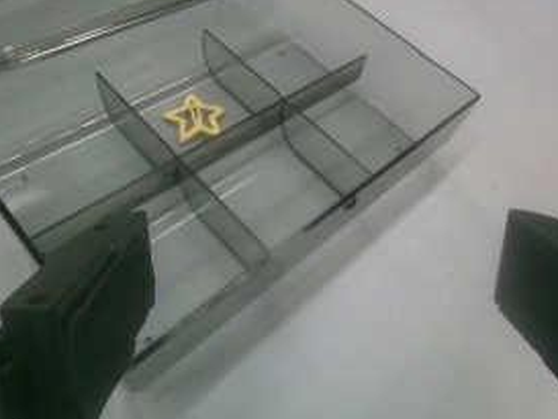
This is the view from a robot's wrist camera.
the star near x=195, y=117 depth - 22 centimetres
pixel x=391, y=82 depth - 23 centimetres
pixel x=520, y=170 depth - 24 centimetres
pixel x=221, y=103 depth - 23 centimetres
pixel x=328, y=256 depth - 19 centimetres
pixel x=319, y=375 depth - 16 centimetres
